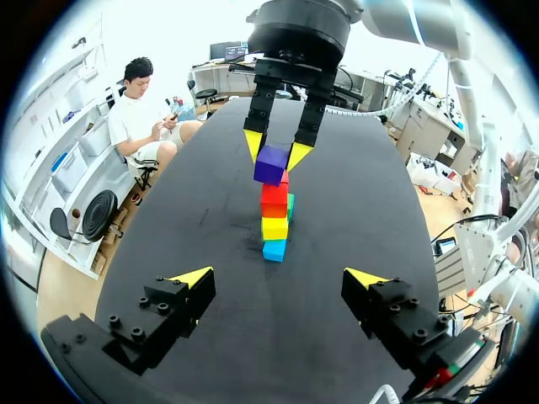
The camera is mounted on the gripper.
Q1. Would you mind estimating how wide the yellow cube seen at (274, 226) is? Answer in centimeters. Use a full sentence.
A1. The width of the yellow cube seen at (274, 226) is 3.1 cm.

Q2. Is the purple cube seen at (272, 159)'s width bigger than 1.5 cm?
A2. Yep

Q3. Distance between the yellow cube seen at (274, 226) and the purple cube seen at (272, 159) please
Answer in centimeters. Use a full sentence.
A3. The real-world distance between the yellow cube seen at (274, 226) and the purple cube seen at (272, 159) is approximately 8.1 cm.

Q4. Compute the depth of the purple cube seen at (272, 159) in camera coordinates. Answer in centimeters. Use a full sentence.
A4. Seen from the camera, the purple cube seen at (272, 159) lies at a depth of 18.1 cm.

